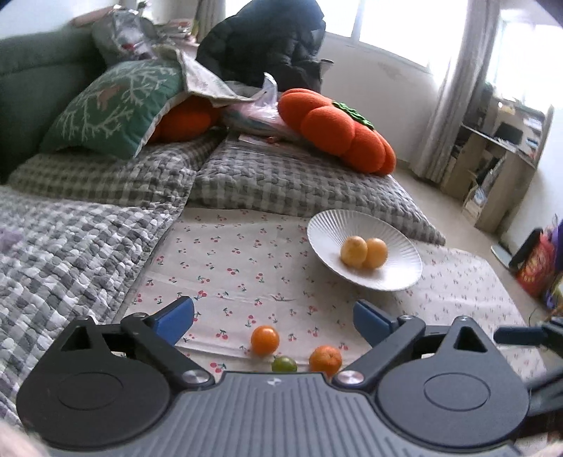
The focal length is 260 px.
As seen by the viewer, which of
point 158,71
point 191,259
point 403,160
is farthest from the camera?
point 403,160

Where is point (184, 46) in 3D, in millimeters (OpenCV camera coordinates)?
(-467, -1020, 1043)

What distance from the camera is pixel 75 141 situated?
1.408 ft

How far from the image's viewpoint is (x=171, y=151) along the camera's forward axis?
51.4 cm

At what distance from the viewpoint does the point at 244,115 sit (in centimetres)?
66.7

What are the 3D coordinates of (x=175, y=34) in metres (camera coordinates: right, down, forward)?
(-0.518, -1.090, 0.990)

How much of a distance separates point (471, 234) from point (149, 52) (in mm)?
2167

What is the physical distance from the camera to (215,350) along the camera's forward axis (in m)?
0.279

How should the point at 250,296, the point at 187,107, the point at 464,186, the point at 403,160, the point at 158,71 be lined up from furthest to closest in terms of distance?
the point at 403,160
the point at 464,186
the point at 187,107
the point at 158,71
the point at 250,296

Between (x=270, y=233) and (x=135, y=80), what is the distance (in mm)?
452

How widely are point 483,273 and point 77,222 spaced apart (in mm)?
855

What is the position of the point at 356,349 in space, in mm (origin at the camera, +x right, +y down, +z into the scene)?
(107, 142, 309)

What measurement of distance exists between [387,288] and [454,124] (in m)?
2.388

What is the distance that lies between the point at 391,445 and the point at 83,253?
13.98 inches

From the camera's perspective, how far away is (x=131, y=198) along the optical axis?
0.423 m

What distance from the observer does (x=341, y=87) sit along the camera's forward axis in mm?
2046

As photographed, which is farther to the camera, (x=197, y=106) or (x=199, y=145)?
(x=199, y=145)

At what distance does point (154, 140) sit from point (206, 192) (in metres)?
0.229

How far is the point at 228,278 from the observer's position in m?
0.373

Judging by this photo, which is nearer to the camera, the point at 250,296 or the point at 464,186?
the point at 250,296

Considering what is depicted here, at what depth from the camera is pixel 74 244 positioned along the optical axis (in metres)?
0.272

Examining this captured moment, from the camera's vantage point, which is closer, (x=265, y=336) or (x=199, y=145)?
(x=265, y=336)

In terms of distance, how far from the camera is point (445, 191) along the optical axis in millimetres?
2123
